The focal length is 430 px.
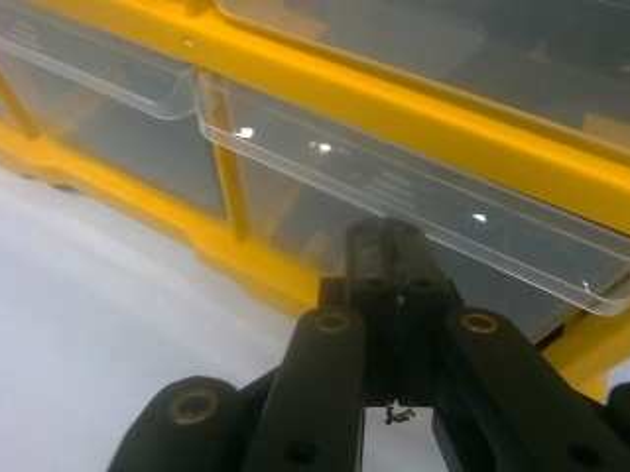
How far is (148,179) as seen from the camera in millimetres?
191

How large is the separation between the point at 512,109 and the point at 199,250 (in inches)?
5.49

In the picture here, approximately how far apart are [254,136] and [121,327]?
0.117 meters

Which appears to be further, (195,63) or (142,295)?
(142,295)

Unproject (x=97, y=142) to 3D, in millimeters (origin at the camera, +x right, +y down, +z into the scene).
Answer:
(-93, -40, 189)

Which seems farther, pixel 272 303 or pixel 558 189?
pixel 272 303

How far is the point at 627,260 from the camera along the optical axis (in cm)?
8.5

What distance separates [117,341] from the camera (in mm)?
184

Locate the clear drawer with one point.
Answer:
(434, 201)

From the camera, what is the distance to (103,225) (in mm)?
218

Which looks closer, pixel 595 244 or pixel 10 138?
pixel 595 244

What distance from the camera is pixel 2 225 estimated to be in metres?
0.216

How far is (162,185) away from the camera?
188 mm

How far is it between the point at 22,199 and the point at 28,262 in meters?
0.041

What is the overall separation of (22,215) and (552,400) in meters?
0.244

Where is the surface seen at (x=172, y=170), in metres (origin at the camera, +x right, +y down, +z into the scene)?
(-0.056, -0.026, 0.172)

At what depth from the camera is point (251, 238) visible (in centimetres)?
17.9

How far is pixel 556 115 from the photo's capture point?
79 mm
